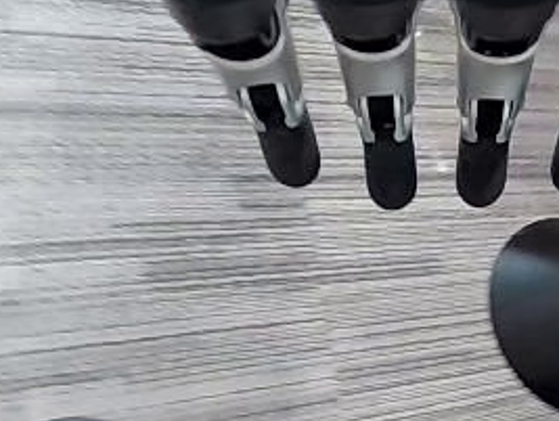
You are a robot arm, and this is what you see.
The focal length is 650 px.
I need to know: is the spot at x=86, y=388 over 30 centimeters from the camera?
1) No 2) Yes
2) Yes
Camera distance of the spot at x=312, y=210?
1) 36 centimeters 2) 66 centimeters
2) 66 centimeters
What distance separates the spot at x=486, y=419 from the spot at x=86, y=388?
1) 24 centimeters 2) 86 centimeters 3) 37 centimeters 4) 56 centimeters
3) 37 centimeters
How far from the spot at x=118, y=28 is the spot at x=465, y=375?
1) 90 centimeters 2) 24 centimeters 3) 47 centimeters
3) 47 centimeters
